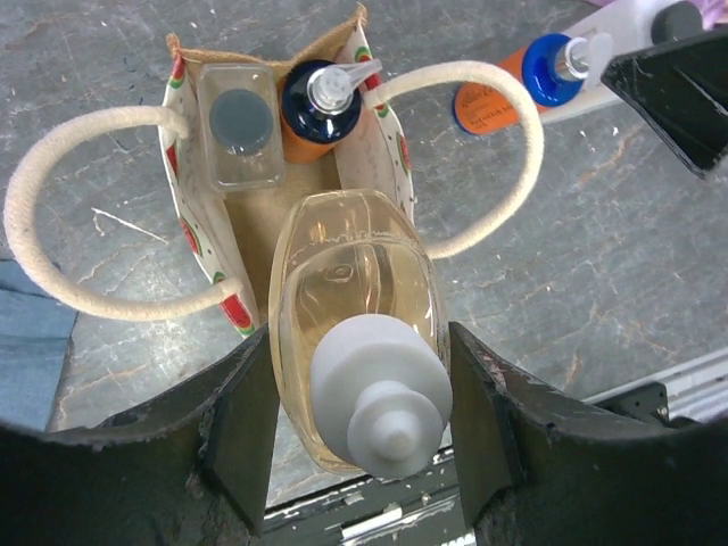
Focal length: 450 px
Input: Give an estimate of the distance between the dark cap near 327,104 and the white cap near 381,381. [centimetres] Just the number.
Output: 22.0
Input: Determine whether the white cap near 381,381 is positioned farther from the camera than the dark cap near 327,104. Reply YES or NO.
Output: NO
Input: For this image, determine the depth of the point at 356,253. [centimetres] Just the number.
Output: 13.8
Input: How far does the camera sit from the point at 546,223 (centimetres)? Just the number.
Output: 51.8
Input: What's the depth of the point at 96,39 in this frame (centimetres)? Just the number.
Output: 37.6
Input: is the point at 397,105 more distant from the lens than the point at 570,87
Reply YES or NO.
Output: YES
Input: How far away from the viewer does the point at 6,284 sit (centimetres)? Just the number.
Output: 37.1
